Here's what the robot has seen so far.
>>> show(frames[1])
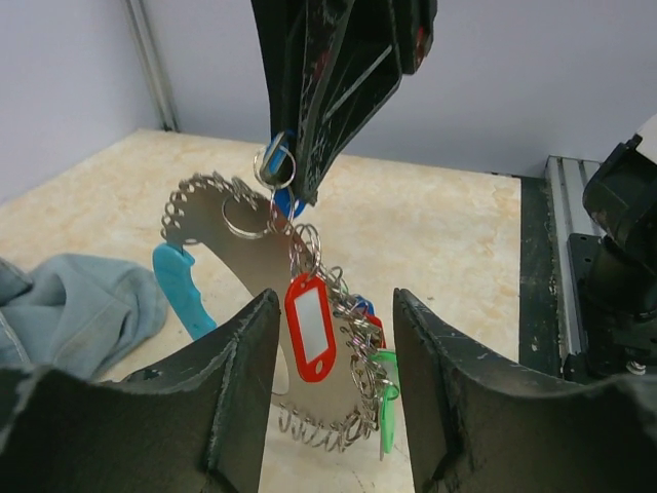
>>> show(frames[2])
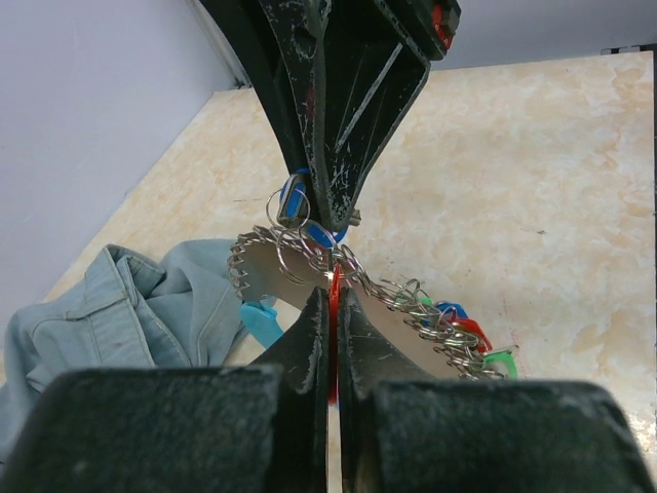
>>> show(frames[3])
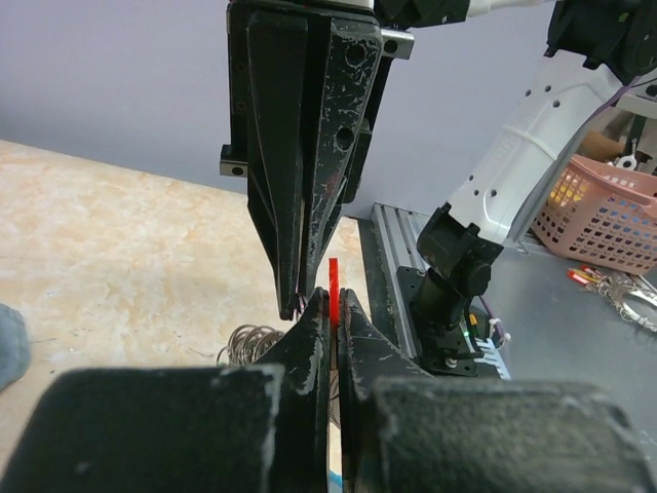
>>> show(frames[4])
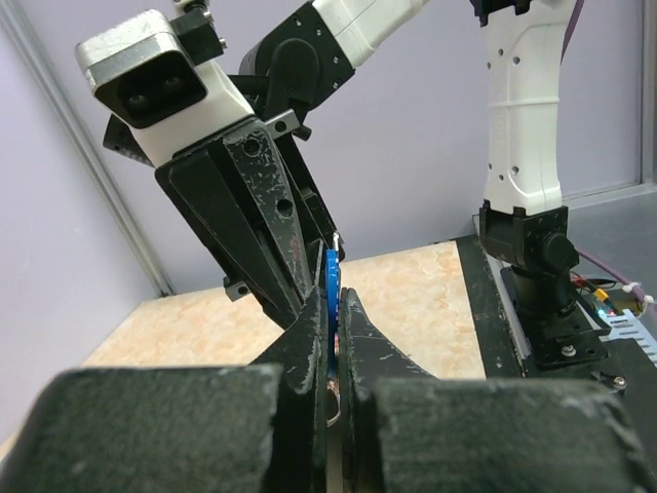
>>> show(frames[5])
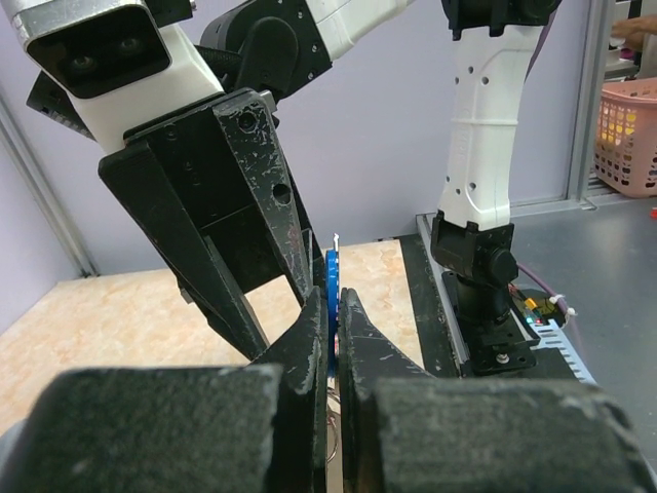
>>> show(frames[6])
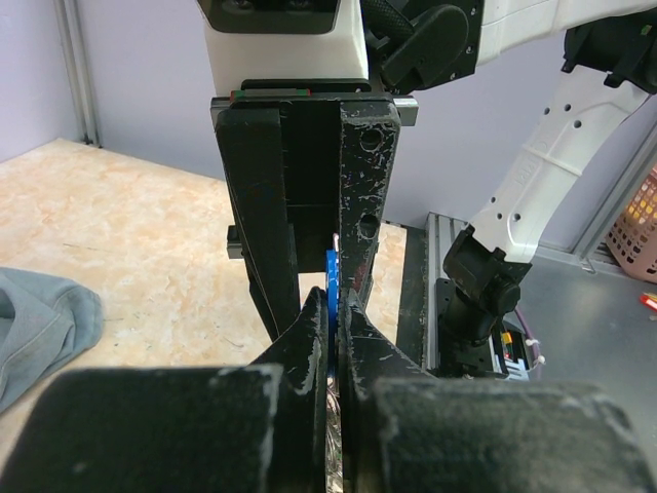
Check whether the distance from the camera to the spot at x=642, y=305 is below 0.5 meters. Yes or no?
no
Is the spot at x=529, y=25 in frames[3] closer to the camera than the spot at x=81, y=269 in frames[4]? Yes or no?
yes
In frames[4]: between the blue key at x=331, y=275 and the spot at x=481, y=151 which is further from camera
spot at x=481, y=151
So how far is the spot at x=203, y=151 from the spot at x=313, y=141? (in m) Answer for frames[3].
0.613
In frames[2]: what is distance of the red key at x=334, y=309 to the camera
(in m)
0.126
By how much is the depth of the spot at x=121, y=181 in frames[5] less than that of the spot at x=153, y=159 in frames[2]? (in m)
0.553
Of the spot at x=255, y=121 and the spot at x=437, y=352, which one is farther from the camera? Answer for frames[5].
spot at x=437, y=352
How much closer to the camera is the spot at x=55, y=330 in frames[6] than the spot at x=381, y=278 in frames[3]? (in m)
0.226
